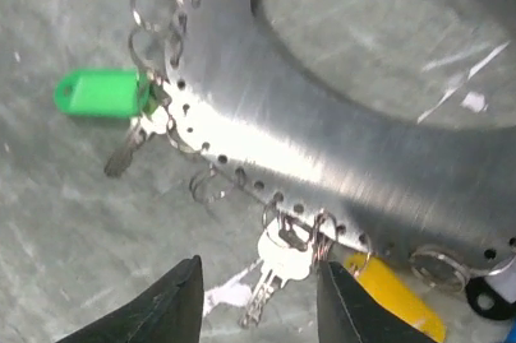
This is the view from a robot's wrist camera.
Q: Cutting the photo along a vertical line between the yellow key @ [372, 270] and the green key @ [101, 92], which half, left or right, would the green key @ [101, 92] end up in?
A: left
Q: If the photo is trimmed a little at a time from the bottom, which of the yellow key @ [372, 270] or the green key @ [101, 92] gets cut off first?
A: the yellow key
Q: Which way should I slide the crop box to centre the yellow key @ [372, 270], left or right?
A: right
